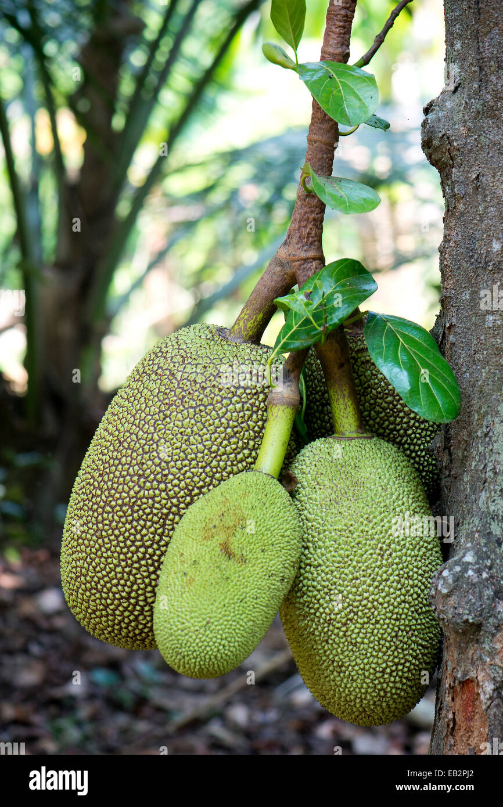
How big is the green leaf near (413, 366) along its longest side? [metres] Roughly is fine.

0.14 m

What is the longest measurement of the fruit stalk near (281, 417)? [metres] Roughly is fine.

0.14 m

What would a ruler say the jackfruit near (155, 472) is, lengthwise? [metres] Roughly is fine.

0.36 m

